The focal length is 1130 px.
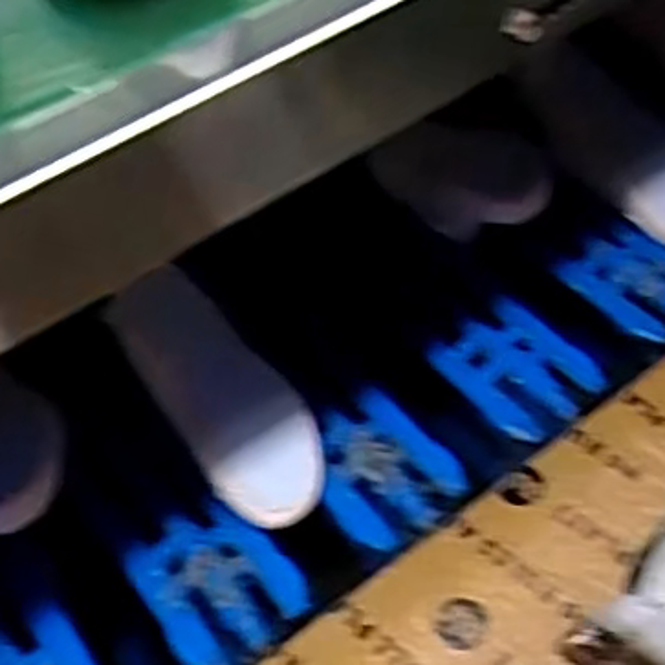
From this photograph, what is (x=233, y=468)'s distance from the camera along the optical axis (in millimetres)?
826

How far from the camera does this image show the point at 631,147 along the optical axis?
931mm

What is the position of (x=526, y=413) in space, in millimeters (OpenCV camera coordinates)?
(150, 62, 869)

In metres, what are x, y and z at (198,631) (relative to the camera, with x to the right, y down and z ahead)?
(-0.088, 0.198, 0.783)

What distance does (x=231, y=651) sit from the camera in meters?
0.761

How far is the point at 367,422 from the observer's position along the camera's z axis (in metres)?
0.870

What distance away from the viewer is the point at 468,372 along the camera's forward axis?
892 mm

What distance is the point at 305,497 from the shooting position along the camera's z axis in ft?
2.710

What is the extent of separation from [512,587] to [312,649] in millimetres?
132

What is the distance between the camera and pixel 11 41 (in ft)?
1.782

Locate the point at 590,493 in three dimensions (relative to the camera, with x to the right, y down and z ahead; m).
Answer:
(0.175, 0.108, 0.765)

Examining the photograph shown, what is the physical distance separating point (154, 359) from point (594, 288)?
1.177ft

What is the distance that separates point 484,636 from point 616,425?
0.593 feet

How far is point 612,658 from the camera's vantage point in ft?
1.390

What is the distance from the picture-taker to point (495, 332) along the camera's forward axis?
903mm

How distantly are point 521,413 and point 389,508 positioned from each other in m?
0.130
